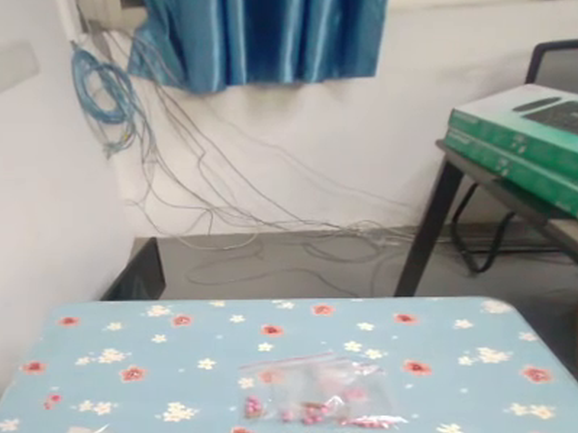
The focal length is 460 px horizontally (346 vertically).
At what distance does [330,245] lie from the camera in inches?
84.30

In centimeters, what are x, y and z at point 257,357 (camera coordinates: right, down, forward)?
(-3.2, 20.5, 49.1)

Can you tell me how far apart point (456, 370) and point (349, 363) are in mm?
112

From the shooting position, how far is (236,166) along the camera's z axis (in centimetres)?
202.5

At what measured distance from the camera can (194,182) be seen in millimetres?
2044

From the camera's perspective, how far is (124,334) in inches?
20.58

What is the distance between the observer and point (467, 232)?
2.197 meters

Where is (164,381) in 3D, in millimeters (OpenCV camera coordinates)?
(-130, 228, 443)

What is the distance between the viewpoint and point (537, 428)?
16.30 inches

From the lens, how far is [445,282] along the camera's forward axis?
1910 mm

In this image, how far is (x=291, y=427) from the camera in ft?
1.280

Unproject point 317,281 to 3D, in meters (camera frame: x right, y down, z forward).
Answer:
(0.109, 0.332, 1.822)

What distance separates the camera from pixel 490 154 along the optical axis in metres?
1.000
